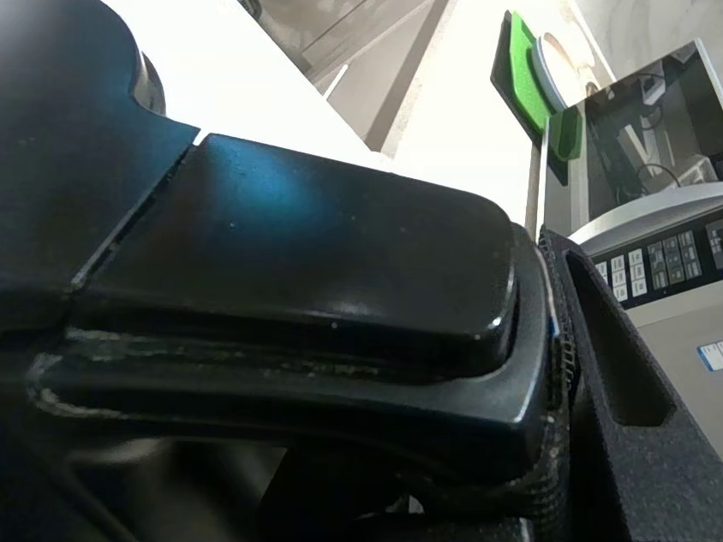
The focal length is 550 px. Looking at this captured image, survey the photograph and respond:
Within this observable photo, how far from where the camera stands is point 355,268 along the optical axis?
6.4 centimetres

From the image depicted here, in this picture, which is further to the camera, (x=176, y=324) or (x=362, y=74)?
(x=362, y=74)

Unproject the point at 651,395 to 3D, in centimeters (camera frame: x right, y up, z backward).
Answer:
(4.3, -1.8, -7.7)

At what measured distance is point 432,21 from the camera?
3.011 feet

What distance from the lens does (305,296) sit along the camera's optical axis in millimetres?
60

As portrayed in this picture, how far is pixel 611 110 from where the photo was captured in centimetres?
80.2

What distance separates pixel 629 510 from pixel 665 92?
0.820 meters

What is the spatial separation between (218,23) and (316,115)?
0.337 ft

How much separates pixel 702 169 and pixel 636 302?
18.5cm

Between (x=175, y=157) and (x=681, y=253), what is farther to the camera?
(x=681, y=253)

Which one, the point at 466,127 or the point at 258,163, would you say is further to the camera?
the point at 466,127

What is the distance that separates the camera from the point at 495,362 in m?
0.062

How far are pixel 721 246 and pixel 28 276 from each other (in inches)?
22.47

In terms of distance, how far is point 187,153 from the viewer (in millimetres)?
77

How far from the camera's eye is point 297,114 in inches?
18.85

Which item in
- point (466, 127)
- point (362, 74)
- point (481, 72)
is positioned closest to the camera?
point (466, 127)

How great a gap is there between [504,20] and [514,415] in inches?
44.19

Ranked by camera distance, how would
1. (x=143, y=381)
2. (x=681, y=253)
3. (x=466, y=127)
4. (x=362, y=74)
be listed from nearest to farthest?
(x=143, y=381) → (x=681, y=253) → (x=466, y=127) → (x=362, y=74)

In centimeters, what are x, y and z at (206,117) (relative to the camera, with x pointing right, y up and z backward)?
(-10.8, 10.8, -41.2)

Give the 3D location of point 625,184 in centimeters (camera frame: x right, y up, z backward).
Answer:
(33.1, 10.8, -65.6)

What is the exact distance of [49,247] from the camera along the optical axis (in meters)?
0.061

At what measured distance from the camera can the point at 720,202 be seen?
51.6 centimetres

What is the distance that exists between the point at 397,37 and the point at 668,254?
0.712m
